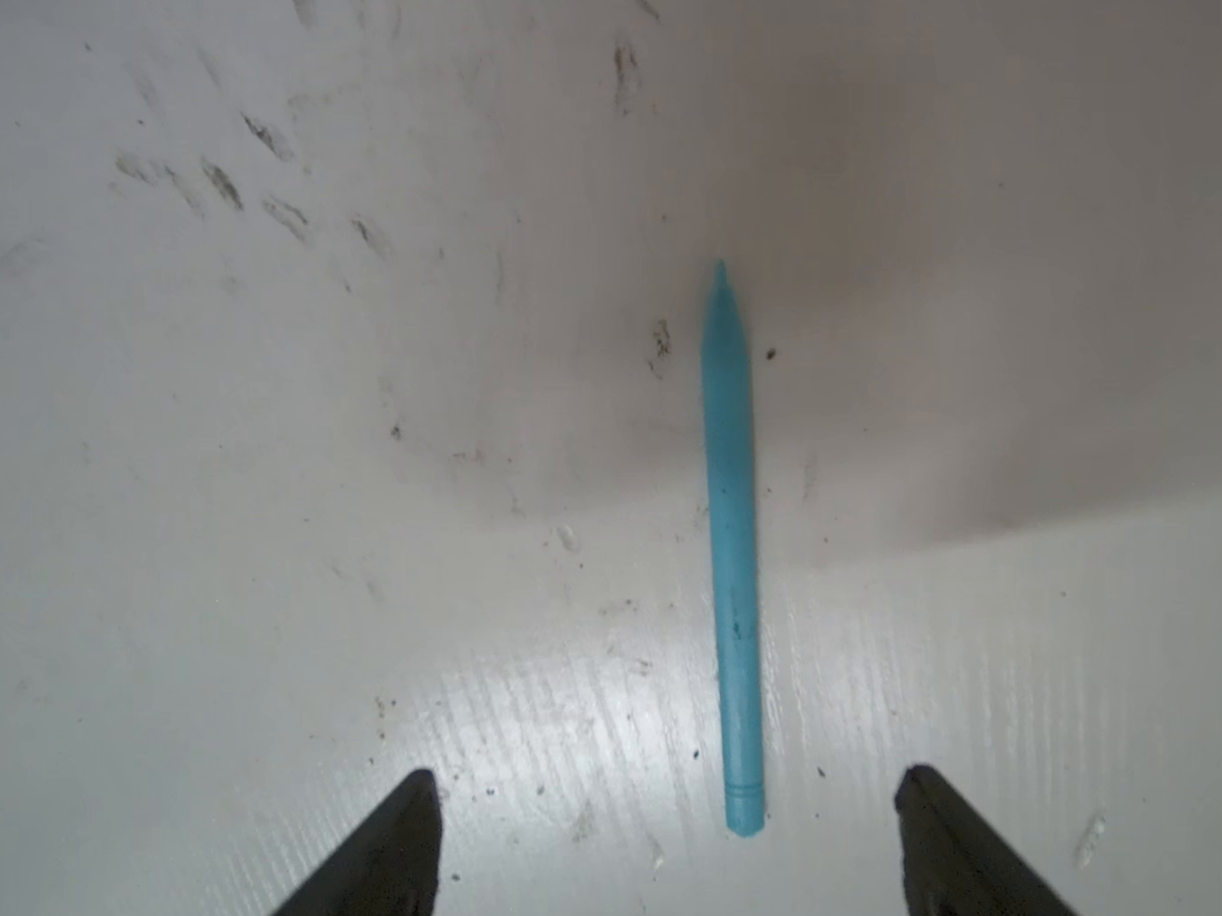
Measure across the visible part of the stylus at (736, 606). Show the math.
Physical size ≈ 12.0 cm
Endpoints: (720, 262), (747, 837)
Apparent size = √((747 - 720)² + (837 - 262)²) = 576 px
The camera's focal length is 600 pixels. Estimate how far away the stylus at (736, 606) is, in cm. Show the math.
Depth = focal length × physical size / apparent size = 600 × 12.0 / 576 = 12.5 cm
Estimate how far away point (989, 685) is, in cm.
13.0
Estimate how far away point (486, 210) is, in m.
0.114
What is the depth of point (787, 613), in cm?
12.9
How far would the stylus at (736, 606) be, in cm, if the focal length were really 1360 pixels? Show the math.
Depth = focal length × physical size / apparent size = 1360 × 12.0 / 576 = 28.3 cm
